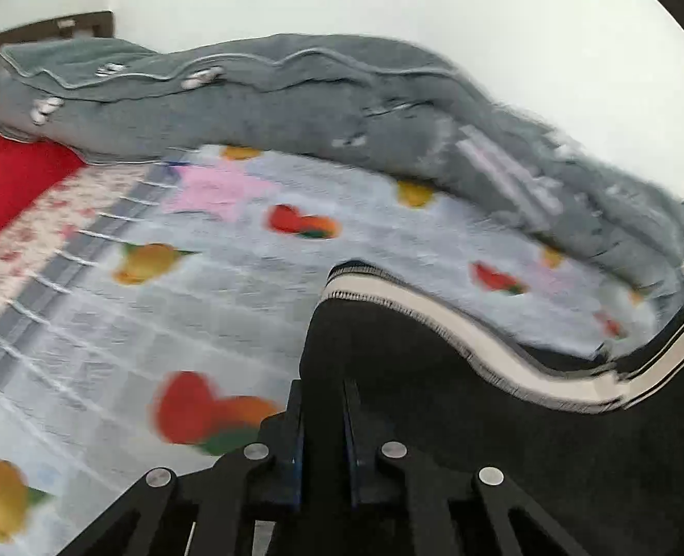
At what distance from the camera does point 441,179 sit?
403 millimetres

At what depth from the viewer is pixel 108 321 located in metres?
0.192

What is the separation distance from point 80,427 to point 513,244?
0.510 meters

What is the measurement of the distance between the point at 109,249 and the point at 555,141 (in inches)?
24.77

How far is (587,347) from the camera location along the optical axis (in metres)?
0.298

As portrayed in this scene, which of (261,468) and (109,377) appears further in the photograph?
(109,377)

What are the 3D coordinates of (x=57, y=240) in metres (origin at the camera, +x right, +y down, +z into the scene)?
(-0.314, -0.052, 0.247)

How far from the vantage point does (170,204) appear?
0.321 meters

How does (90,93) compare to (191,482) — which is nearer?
(191,482)

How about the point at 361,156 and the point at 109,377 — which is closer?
the point at 109,377

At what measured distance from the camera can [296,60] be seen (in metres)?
0.388

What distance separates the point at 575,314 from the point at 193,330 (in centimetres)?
44.7

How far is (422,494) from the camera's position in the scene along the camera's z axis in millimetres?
57

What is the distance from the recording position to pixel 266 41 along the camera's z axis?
40.9 centimetres

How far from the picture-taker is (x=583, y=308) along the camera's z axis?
0.361 m

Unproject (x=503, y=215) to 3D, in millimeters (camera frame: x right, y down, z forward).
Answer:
(229, -92, 406)

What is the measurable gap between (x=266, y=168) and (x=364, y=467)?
387mm

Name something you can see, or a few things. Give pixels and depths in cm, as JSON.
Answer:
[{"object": "long grey quilt", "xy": [274, 99], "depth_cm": 41.5}, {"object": "black pants", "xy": [506, 439], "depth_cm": 12.5}, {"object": "bed", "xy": [130, 322], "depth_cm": 19.7}, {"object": "pale blue quilted sheet", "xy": [378, 238], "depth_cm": 35.5}]
